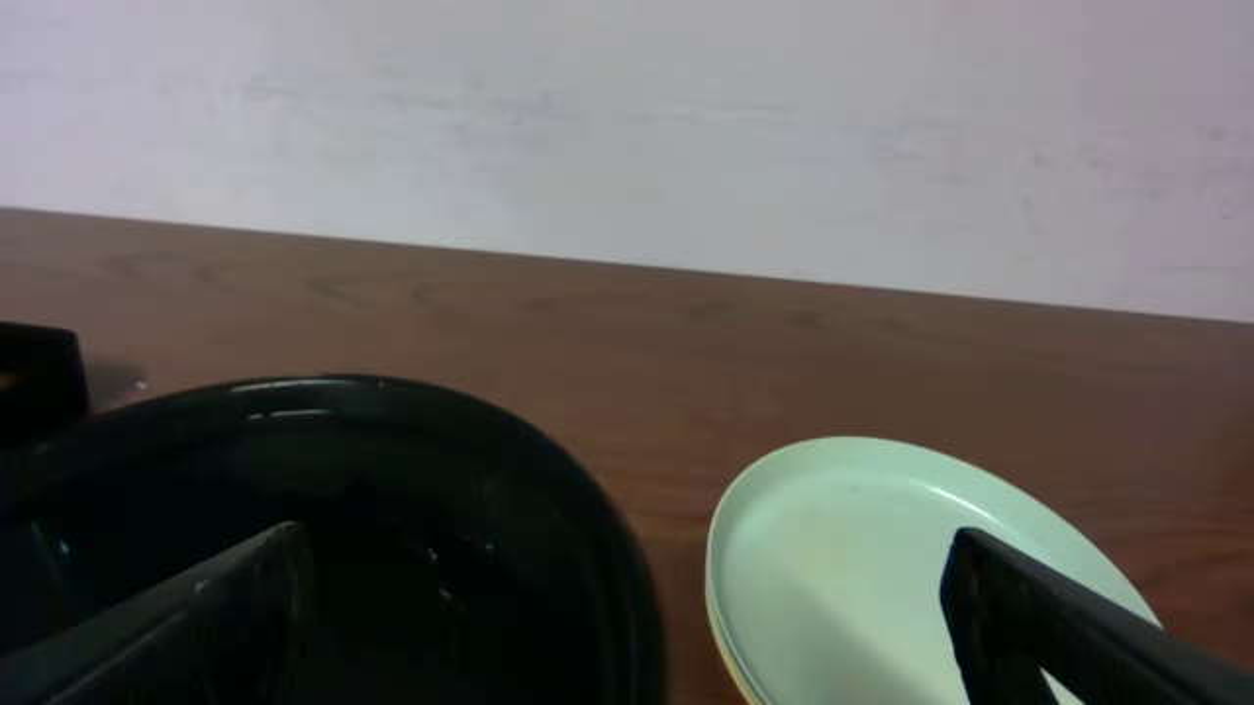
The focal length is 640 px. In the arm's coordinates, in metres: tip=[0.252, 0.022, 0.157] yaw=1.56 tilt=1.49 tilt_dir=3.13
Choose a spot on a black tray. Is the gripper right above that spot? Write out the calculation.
Black tray: at (355, 510)
Where the gripper would land: below the picture
Gap right in the picture ≈ -0.137 m
Gap up in the picture ≈ 0.178 m
Picture right, in the arm's axes = (cos(yaw), sin(yaw)) = (cos(1.56), sin(1.56)) = (0.011, 1.000)
Picture up, in the arm's axes = (-sin(yaw), cos(yaw)) = (-1.000, 0.011)
Move = gap right × picture right + gap up × picture up = -0.137 × (0.011, 1.000) + 0.178 × (-1.000, 0.011) = (-0.180, -0.135) m
Goal = tip + move = (0.252, 0.022) + (-0.180, -0.135) = (0.072, -0.113) m
Length of the move = √((-0.180)² + (-0.135)²) = 0.225 m
Lined up (within 0.02 m)? 0.225 ≥ 0.02, so no
